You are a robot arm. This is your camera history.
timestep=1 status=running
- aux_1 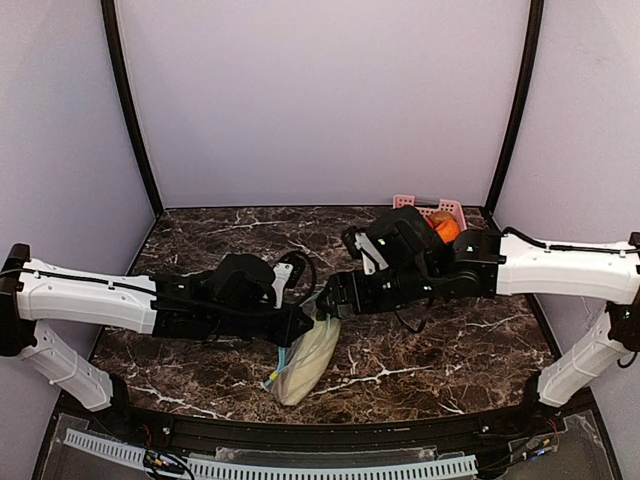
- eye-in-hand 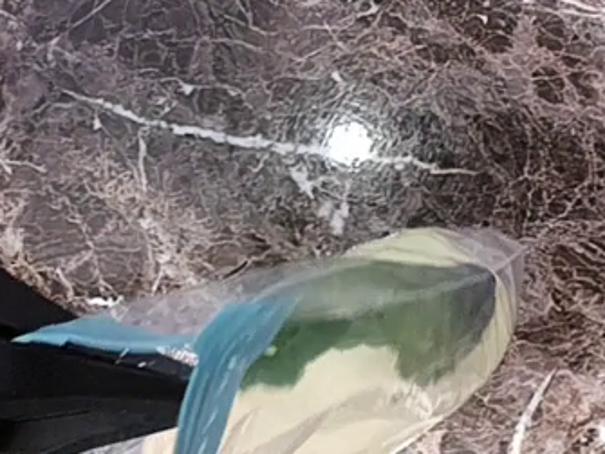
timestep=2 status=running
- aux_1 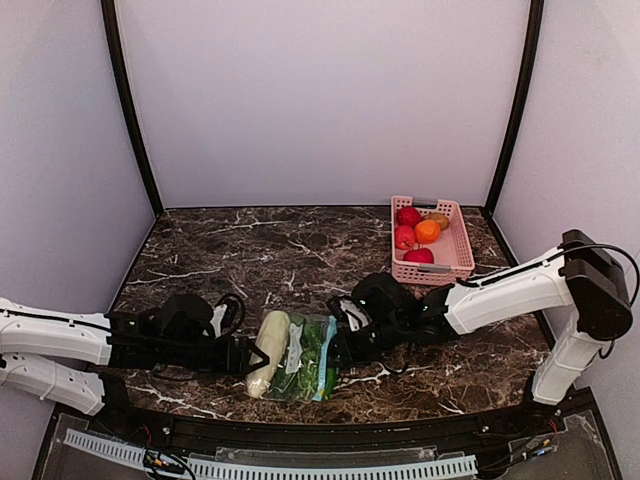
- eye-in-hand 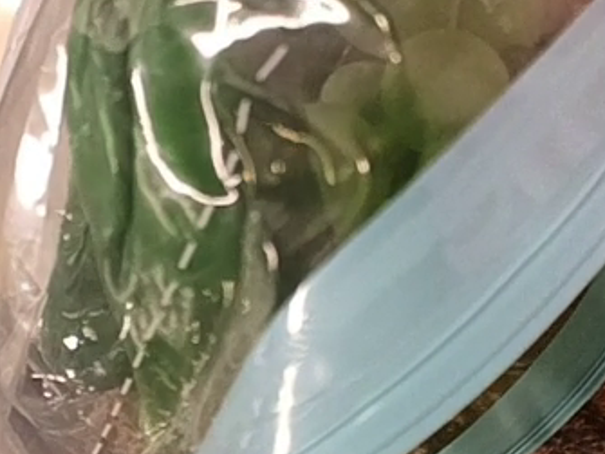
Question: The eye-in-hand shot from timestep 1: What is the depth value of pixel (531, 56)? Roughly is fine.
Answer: 0.27 metres

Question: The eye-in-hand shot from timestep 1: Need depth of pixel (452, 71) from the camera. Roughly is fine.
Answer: 0.29 metres

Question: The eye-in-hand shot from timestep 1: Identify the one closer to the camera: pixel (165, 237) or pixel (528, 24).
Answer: Pixel (528, 24)

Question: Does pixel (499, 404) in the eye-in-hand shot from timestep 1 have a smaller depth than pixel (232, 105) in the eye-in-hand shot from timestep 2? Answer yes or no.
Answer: No

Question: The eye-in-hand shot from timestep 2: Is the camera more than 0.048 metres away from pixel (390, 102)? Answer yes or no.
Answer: Yes

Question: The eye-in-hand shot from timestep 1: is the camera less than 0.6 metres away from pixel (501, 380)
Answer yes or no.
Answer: Yes

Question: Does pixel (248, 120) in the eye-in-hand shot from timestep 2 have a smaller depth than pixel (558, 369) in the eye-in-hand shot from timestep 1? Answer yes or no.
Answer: Yes

